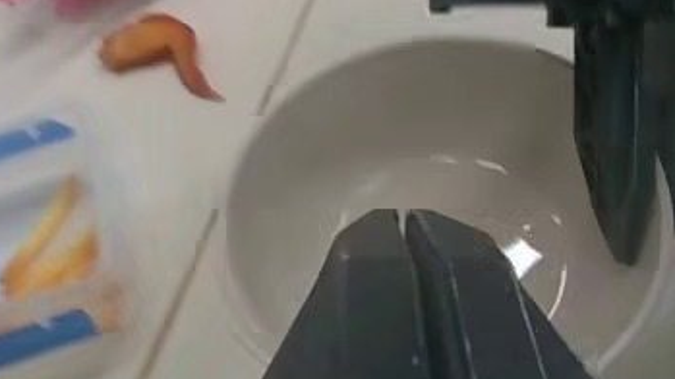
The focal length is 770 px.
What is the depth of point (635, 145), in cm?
20.3
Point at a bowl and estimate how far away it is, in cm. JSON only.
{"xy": [455, 128], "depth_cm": 24.5}
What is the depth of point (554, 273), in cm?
22.1
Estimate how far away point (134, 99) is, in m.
0.496
